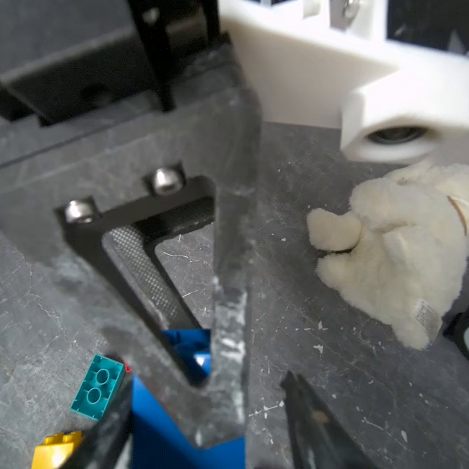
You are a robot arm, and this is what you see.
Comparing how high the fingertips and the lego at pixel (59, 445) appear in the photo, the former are higher.
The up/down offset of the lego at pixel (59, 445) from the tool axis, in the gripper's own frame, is 15.8 centimeters down.
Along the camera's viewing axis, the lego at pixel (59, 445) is 22.1 centimeters out.
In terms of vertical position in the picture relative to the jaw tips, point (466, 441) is further down.
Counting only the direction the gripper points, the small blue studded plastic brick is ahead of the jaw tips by 11.6 centimeters.
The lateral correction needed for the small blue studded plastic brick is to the left.
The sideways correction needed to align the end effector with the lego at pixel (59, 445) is 13.7 centimeters left.
